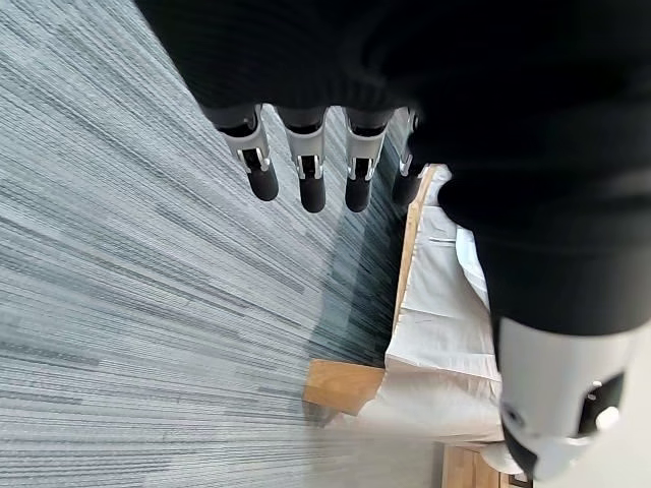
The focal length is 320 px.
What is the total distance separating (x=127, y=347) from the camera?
1.690 feet

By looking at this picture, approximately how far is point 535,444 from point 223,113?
0.415ft

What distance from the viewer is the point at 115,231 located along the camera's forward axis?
50.0 centimetres

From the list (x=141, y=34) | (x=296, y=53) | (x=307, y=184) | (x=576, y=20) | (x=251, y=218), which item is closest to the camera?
(x=576, y=20)

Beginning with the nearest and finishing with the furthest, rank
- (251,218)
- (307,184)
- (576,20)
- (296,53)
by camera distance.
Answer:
(576,20) < (296,53) < (307,184) < (251,218)

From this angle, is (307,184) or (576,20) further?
(307,184)

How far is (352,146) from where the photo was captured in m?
0.147

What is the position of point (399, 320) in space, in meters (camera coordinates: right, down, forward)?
(0.160, 0.140, 0.762)

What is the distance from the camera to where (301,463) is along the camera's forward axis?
84.3 centimetres

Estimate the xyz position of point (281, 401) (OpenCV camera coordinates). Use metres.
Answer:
(-0.126, 0.342, 0.784)

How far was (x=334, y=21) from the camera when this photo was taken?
5.6 centimetres

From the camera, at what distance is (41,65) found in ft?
1.386

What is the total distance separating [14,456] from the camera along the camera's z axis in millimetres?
405

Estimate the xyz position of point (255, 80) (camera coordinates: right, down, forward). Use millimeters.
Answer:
(-18, -42, 74)

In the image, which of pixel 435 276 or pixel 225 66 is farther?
pixel 435 276

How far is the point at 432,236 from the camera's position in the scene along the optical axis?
31.21 inches

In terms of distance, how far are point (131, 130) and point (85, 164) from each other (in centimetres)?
9.0

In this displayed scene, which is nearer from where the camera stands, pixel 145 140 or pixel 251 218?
pixel 145 140

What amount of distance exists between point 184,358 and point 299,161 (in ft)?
1.822

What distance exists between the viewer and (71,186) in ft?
1.494

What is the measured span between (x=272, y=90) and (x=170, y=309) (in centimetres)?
57.6

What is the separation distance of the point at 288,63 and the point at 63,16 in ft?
1.983

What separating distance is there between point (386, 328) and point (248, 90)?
1163mm
